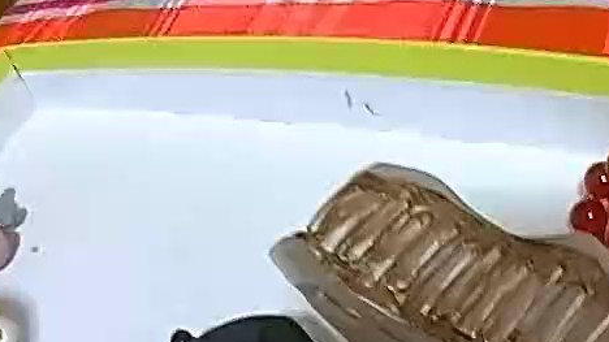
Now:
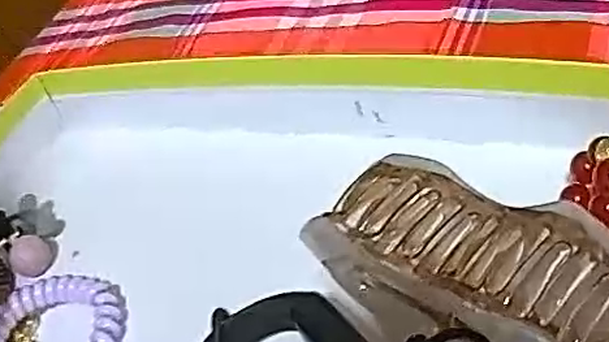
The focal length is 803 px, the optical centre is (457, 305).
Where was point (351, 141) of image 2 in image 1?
[340, 133]
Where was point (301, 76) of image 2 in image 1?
[288, 60]
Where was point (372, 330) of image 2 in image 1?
out of view
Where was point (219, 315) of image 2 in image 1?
[179, 337]
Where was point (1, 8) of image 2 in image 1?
out of view
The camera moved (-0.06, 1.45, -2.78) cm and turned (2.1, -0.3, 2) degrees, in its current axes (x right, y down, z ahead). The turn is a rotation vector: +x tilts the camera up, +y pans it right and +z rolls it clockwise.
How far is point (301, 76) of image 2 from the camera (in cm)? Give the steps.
Match in image 1: (288, 60)
Lens distortion: too large to triangulate
Depth ≈ 27.0 cm
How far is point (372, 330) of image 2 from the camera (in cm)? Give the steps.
Match in image 1: out of view, so can't triangulate
Depth ≈ 20.4 cm
